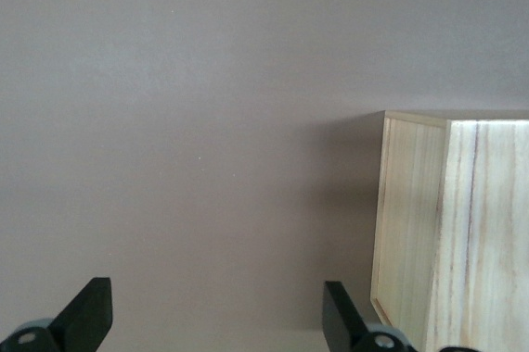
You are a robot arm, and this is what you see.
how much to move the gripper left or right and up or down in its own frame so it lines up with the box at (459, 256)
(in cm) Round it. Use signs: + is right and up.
26, -6
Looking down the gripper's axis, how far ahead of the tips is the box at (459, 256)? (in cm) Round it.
24
